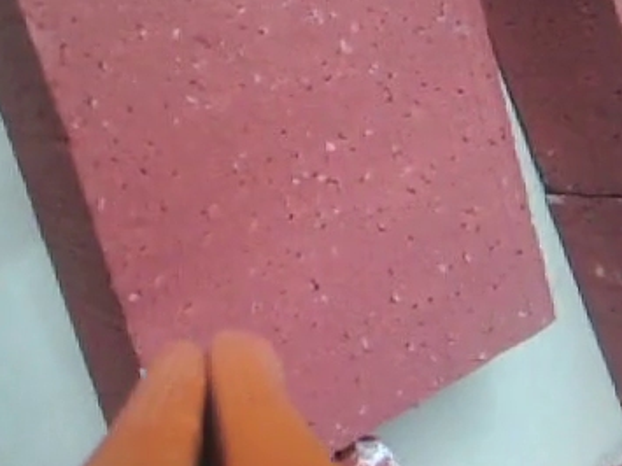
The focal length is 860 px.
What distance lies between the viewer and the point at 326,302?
20.9 cm

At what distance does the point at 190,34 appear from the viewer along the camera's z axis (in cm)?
18.2

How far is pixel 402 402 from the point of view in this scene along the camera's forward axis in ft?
0.735

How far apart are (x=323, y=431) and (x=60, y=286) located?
7.6 centimetres

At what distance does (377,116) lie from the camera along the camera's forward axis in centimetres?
21.3

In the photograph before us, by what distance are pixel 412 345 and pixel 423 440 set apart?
0.080 meters

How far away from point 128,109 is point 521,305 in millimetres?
125

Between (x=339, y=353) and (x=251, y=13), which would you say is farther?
(x=339, y=353)

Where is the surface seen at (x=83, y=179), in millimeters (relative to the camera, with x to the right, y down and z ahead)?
(-46, -11, 172)

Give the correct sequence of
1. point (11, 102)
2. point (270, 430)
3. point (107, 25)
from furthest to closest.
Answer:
point (11, 102)
point (107, 25)
point (270, 430)

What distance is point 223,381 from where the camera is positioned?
10.1 cm

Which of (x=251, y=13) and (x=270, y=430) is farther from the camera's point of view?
(x=251, y=13)

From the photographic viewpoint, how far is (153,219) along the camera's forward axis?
182 mm

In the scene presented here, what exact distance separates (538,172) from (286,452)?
24.4cm

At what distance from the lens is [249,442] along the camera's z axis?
0.292 ft

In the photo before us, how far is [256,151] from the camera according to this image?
195 mm

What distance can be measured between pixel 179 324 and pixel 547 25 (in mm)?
158

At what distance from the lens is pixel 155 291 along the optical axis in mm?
184

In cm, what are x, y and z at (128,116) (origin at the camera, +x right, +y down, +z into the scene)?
(-3.8, -2.4, 17.6)

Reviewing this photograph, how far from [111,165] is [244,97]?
0.035 metres

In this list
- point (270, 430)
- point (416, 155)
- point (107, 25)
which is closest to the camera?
point (270, 430)

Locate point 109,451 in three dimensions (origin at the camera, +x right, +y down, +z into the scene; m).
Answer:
(-0.020, 0.022, 0.086)

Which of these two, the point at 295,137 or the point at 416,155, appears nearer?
the point at 295,137
